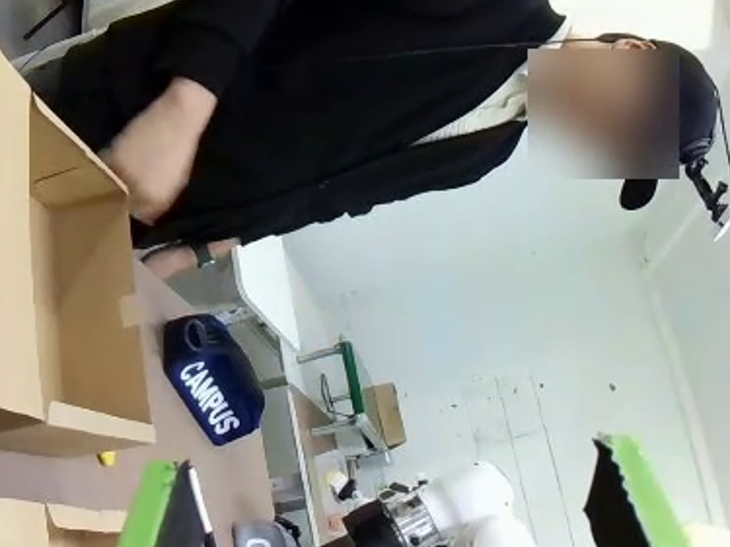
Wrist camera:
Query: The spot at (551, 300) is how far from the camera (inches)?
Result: The distance between the lens and the spot at (551, 300) is 143.4 inches.
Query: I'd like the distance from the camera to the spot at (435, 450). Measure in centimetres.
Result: The depth of the spot at (435, 450) is 336.2 centimetres.
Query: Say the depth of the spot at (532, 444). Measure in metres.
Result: Measured from the camera, the spot at (532, 444) is 3.284 metres away.
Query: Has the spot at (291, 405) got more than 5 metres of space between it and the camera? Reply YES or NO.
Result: NO
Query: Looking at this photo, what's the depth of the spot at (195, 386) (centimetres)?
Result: The camera is separated from the spot at (195, 386) by 90.5 centimetres.
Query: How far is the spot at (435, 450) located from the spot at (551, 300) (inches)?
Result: The real-world distance between the spot at (435, 450) and the spot at (551, 300) is approximately 39.6 inches.
